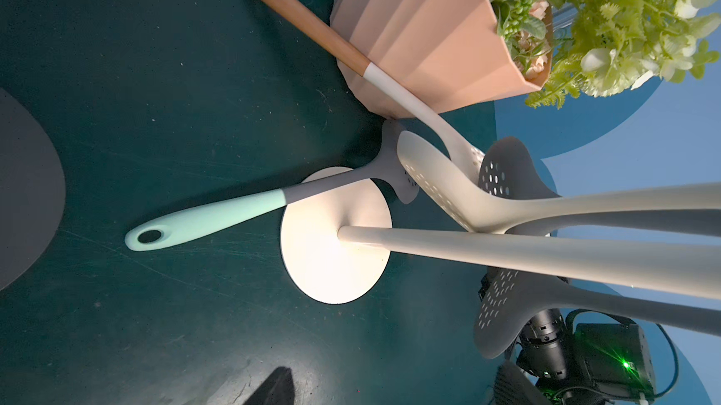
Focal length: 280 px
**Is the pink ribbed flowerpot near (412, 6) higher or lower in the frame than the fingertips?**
Higher

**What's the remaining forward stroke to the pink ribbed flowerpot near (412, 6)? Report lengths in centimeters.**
About 19.9 centimeters

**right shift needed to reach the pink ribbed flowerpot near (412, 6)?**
Yes

